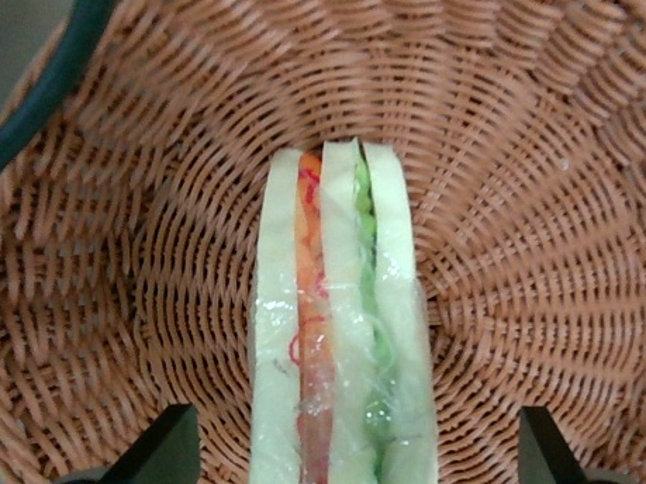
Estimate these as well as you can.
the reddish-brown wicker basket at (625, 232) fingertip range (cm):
12.8
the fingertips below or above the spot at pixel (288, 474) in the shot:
above
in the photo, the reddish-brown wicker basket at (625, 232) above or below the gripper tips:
above
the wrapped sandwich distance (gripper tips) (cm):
2.3
